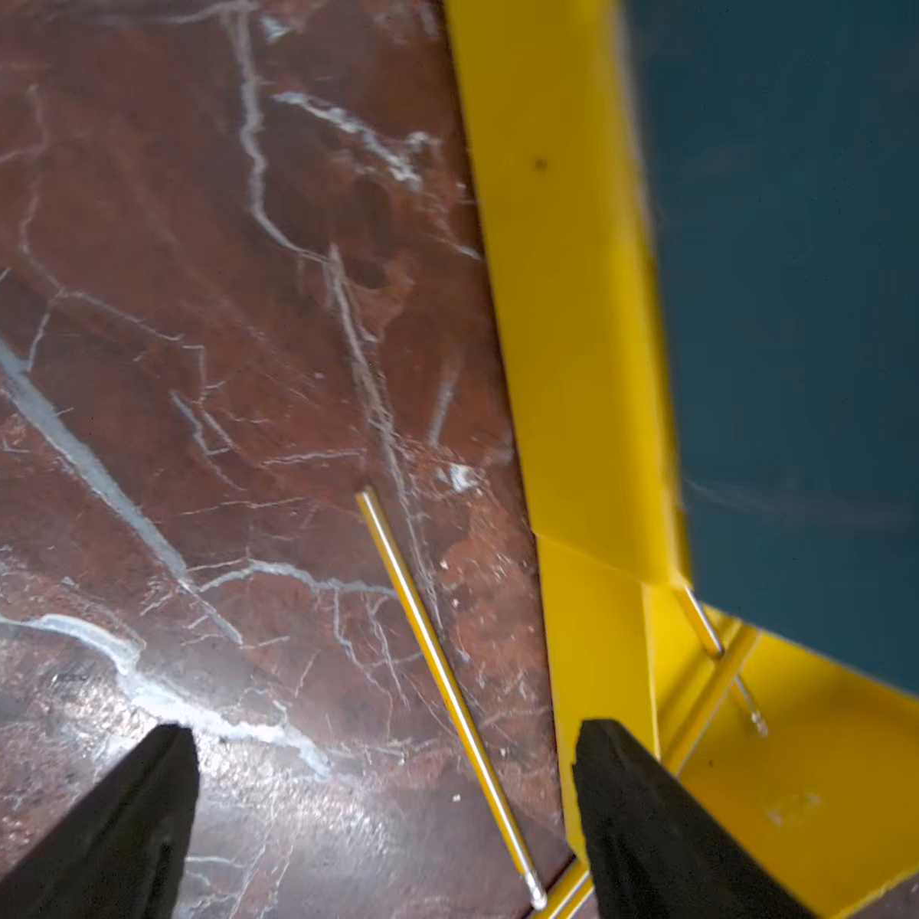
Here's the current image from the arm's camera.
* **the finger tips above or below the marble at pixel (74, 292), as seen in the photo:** Below.
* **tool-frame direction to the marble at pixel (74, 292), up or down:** Up.
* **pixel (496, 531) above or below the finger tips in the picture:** Above.
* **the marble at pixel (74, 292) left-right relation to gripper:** Left.
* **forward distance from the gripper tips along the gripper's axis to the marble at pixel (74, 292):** 101 millimetres.
